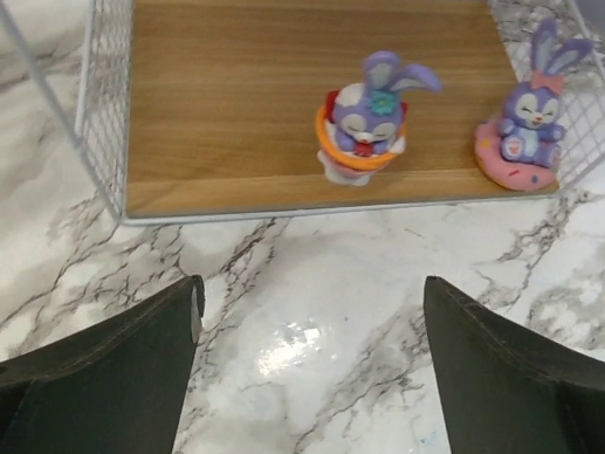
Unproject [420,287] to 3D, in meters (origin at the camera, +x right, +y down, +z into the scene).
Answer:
(0.075, 0.038, 0.287)

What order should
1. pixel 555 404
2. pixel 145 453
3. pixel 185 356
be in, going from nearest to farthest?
pixel 555 404, pixel 145 453, pixel 185 356

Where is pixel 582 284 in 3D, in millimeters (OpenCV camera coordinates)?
(191, 40, 299)

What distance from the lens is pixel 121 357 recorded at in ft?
0.315

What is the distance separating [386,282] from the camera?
28.5 cm

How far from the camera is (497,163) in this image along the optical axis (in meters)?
0.294

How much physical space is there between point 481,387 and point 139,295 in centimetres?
21.9

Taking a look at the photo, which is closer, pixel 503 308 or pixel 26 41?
pixel 503 308

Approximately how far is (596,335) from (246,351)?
0.225 metres

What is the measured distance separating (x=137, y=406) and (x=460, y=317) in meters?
0.076

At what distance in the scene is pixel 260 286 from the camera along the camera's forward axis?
0.906 feet

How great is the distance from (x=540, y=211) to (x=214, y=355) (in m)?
0.243

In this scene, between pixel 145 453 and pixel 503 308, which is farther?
pixel 503 308

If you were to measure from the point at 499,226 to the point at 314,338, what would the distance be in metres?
0.152

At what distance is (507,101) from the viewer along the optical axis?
0.957 feet

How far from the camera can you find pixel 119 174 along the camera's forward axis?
0.959ft

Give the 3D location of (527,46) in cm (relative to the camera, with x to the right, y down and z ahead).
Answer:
(19.8, -16.0, 39.1)

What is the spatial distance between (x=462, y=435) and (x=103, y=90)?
0.314 m

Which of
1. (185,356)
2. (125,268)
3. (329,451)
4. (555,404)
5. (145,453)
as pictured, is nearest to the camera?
(555,404)

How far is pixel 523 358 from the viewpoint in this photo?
79mm

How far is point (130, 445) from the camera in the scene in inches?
3.92

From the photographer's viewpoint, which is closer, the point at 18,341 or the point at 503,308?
the point at 18,341

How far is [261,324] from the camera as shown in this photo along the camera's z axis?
0.267 meters
